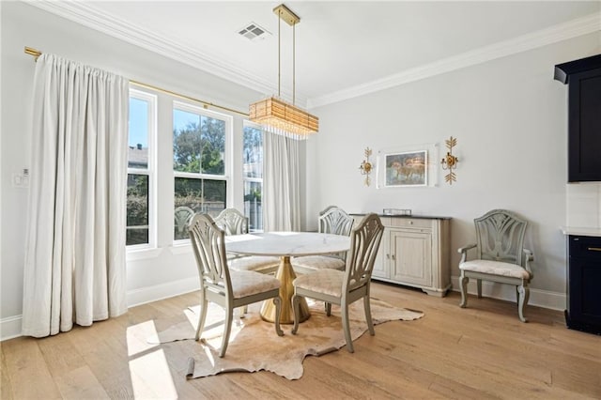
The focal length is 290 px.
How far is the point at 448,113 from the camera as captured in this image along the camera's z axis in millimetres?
3783

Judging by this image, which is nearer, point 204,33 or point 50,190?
point 50,190

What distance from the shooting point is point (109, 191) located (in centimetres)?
286

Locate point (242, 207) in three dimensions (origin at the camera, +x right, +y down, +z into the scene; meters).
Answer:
(-0.84, 0.10, 4.24)

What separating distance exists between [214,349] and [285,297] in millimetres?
799

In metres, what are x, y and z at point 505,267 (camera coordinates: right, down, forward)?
(2.07, 0.68, 2.94)

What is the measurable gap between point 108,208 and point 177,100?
4.94ft

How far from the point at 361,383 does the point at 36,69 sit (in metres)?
3.50

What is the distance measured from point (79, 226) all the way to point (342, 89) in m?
3.96

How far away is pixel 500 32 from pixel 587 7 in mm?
662

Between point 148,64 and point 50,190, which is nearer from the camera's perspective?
point 50,190

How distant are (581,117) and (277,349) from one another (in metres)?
3.40

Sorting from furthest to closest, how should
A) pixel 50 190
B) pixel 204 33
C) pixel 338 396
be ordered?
pixel 204 33 → pixel 50 190 → pixel 338 396

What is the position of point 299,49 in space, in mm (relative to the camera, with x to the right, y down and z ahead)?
(-17, -1783, 3451)

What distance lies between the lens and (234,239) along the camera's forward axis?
113 inches

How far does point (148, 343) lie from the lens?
2305mm

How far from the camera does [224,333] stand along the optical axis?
2094 millimetres

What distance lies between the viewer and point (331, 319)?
276 cm

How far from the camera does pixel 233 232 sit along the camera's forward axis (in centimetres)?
364

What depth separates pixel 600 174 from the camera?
263 cm

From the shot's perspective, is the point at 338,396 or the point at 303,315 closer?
the point at 338,396

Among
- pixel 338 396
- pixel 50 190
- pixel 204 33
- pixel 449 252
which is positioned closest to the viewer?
pixel 338 396

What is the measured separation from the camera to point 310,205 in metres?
5.28
